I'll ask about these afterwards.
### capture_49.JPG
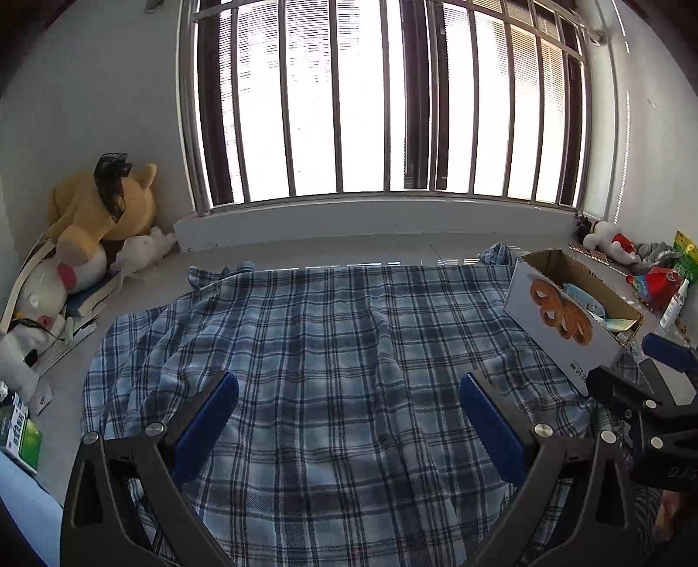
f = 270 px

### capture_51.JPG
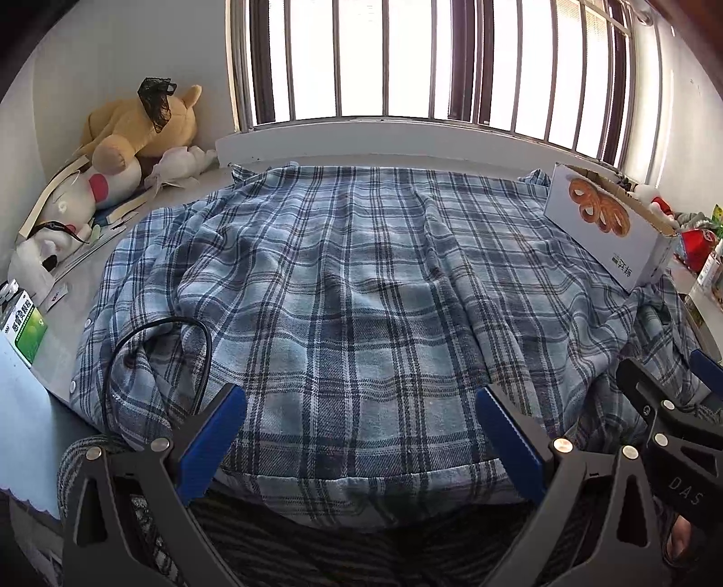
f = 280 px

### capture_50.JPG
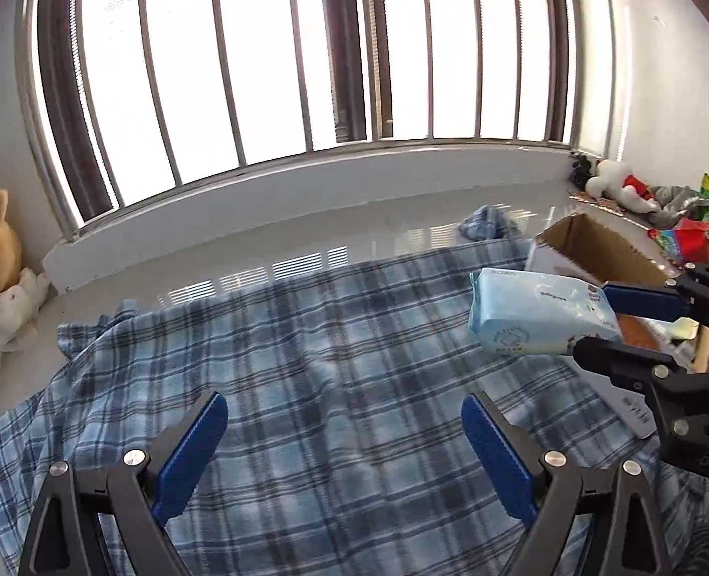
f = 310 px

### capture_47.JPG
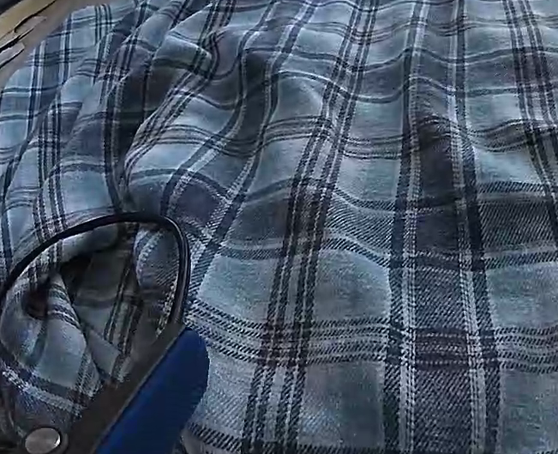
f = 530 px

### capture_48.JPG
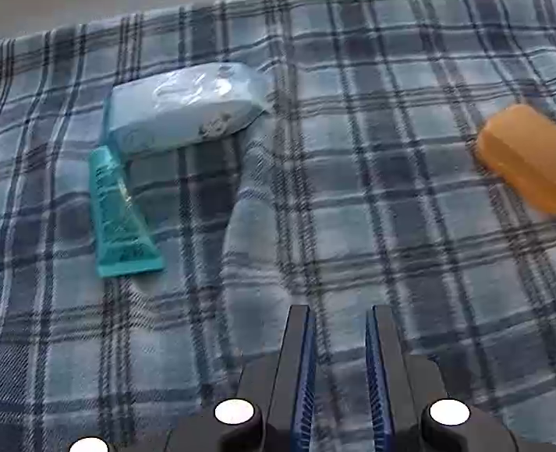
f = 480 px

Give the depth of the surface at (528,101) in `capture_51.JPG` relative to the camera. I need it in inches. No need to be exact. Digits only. 20
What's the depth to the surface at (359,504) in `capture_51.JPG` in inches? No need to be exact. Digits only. 5
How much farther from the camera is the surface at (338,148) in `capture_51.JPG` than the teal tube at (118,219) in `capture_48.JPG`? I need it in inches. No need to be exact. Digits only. 16
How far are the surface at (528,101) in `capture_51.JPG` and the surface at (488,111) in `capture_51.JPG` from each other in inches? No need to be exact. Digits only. 5
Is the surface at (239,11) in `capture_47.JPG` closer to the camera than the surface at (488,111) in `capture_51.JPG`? yes
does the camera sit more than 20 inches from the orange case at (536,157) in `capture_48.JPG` no
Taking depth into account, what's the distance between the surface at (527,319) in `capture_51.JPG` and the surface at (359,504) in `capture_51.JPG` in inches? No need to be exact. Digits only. 8
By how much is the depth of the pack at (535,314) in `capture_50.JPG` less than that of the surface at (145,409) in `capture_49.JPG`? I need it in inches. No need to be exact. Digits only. 4
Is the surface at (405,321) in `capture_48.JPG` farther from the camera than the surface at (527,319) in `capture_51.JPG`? no
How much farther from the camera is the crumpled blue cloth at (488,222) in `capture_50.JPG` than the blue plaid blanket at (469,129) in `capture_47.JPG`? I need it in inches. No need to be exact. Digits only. 7
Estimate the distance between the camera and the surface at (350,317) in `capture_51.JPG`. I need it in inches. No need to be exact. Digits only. 8
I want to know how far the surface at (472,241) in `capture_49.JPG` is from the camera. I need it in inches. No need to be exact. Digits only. 24
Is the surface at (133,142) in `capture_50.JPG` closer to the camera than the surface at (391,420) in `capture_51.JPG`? no
